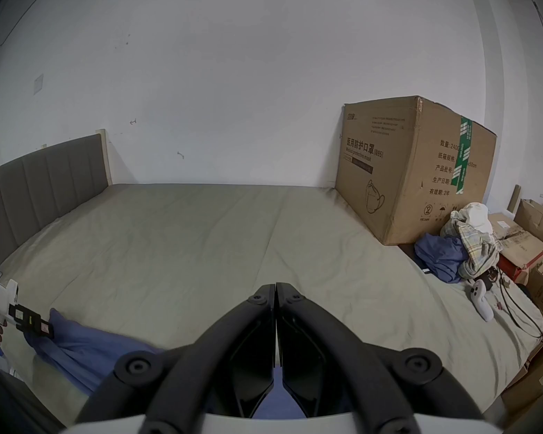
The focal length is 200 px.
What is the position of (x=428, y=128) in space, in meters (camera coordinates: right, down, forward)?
(0.464, -0.253, 0.418)

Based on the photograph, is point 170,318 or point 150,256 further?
point 150,256

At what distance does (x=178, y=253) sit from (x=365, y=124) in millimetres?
862

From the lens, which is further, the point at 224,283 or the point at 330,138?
the point at 330,138

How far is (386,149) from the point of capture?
0.586 m

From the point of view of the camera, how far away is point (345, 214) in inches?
32.00

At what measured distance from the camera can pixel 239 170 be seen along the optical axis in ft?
3.611

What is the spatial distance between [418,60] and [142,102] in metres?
1.765

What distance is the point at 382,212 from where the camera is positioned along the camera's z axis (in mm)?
627

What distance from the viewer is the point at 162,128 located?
96.6cm

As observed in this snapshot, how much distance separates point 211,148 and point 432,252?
1133 mm

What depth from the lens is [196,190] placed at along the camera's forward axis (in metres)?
0.997

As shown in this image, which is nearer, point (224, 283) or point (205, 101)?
point (224, 283)

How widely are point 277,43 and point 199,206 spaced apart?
93.1 centimetres

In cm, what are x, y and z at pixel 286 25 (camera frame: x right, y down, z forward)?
(7.1, -101.4, 71.2)

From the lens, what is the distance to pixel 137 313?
0.333 meters

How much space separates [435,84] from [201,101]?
1.529 m

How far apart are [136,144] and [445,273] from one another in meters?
1.606

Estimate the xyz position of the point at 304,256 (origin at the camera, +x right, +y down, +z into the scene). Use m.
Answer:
(0.094, 0.114, 0.556)

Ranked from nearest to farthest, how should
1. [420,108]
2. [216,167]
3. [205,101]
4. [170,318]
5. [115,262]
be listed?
1. [170,318]
2. [420,108]
3. [115,262]
4. [205,101]
5. [216,167]

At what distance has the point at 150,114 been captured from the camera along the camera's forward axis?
3.020 ft

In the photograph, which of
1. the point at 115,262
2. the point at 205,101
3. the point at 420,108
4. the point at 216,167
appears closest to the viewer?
the point at 420,108

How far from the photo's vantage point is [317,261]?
1.753ft
